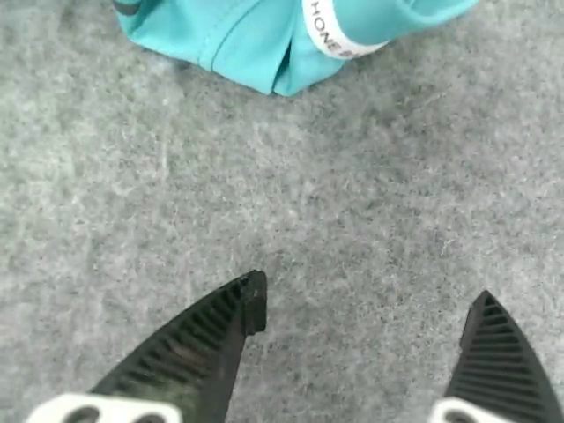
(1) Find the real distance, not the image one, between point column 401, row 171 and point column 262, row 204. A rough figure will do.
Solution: 5 cm
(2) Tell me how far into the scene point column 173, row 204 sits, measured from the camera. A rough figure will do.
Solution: 13 cm
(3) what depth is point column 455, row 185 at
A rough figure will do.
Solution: 15 cm
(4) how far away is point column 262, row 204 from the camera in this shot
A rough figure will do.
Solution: 13 cm
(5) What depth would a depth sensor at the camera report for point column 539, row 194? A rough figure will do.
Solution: 15 cm
